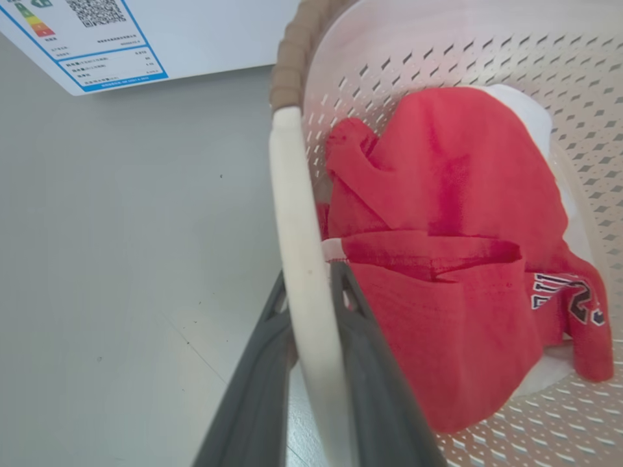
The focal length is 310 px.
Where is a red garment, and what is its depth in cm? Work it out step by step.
Location: (448, 180)
Edge pixels: (396, 111), (521, 380)
Span in pixels = sqrt((521 - 396)**2 + (380 - 111)**2) = 297 px
Real span ~ 17.3 cm
Distance from the camera = focal length * real span / span in pixels = 310 * 17.3 / 297 = 18.1 cm
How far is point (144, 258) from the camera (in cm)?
25.0
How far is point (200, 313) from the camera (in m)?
0.246
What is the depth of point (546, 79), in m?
0.215
